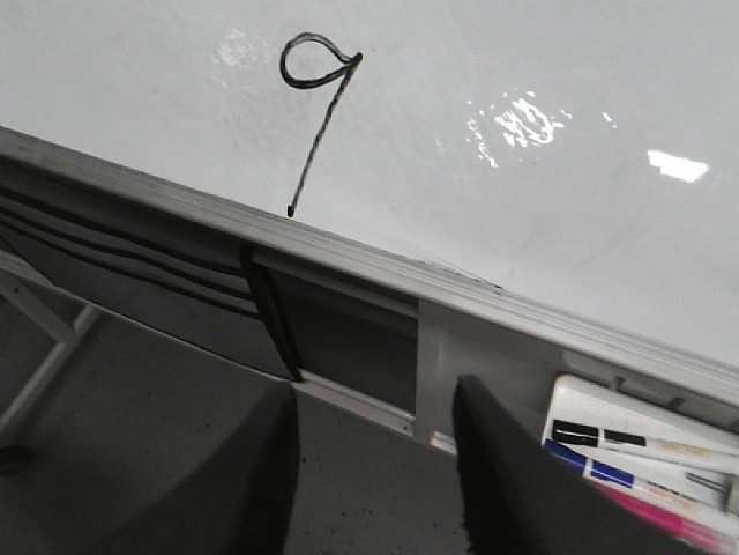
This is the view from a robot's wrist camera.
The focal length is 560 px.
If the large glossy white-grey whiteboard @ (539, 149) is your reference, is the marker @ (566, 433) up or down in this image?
down
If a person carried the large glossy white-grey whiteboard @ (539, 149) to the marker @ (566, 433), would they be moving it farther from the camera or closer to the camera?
farther
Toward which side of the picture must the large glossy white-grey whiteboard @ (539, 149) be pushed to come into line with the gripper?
left
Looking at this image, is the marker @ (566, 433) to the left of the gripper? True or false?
False.
